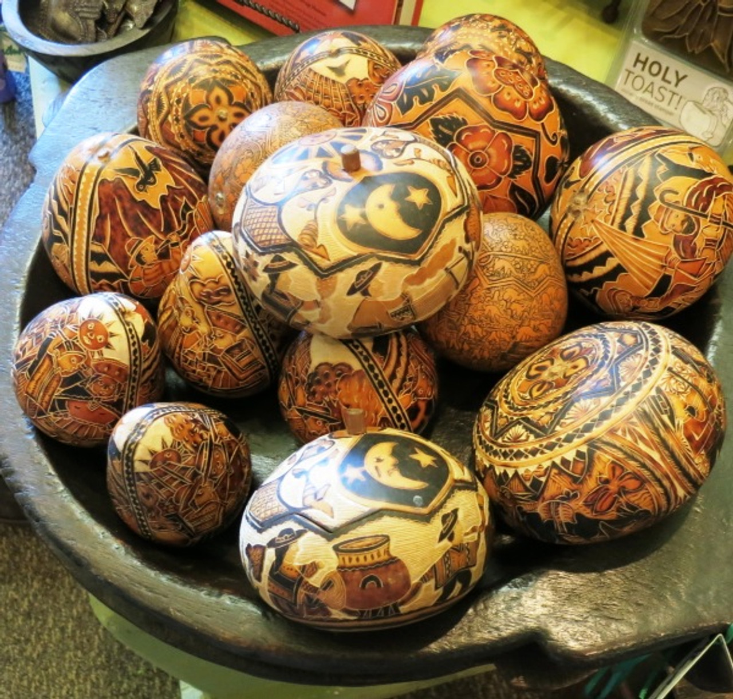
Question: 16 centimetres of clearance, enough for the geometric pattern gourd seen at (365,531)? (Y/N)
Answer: Y

